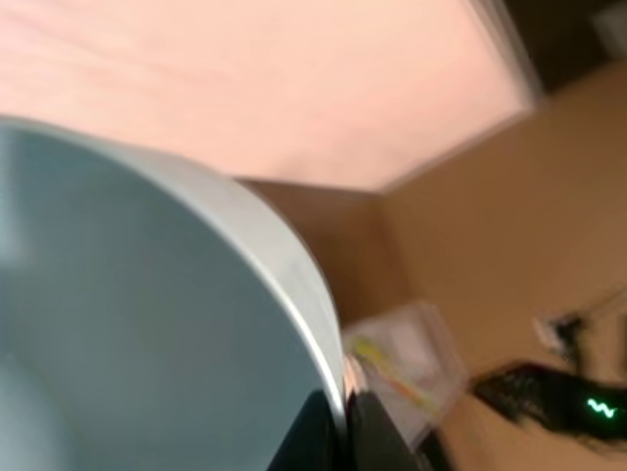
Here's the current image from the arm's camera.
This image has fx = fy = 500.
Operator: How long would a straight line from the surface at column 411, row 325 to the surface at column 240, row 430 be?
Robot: about 666 mm
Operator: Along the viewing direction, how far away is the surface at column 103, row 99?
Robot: about 415 mm
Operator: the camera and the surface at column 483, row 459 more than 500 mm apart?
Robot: yes
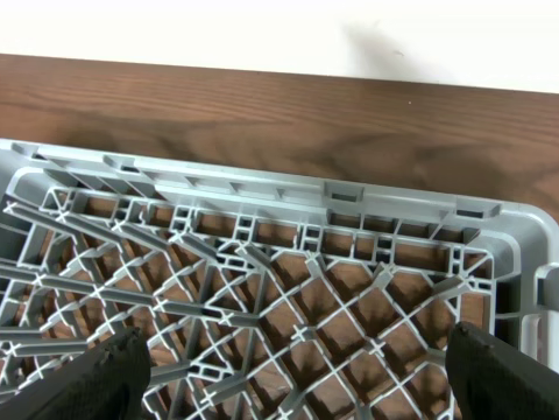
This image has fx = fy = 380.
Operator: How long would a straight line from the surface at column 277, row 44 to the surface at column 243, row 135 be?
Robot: about 103 mm
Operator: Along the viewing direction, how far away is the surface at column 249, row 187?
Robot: about 314 mm
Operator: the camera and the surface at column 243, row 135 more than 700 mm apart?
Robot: no
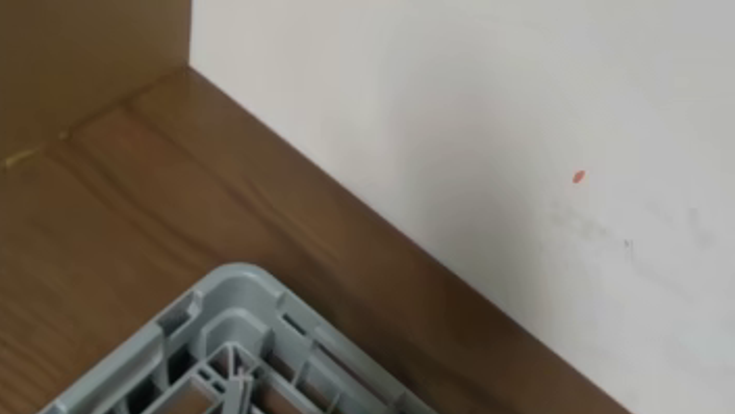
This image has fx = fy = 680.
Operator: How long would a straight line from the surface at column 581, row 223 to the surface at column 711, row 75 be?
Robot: about 141 mm
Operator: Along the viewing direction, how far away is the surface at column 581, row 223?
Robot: about 471 mm
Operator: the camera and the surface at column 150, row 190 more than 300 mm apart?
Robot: yes
